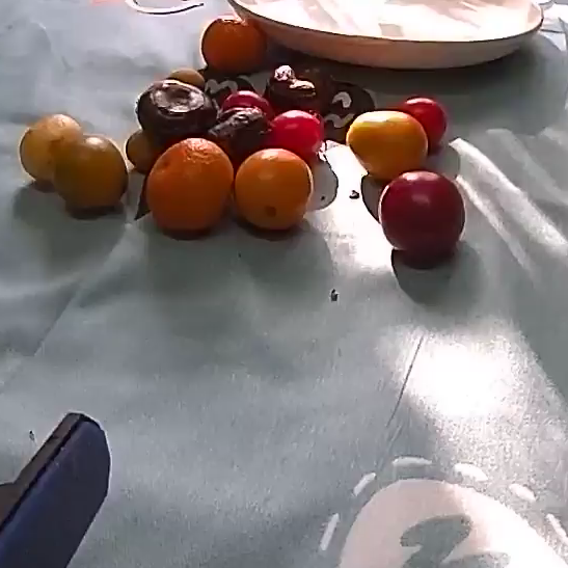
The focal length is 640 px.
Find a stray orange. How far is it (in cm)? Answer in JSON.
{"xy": [273, 179], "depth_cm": 29.0}
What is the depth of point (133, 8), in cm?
52.3
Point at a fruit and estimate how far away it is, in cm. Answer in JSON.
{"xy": [187, 188], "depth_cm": 27.8}
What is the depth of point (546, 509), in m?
0.191
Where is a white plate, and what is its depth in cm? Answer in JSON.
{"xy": [377, 9], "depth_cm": 52.8}
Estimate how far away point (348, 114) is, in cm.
39.2
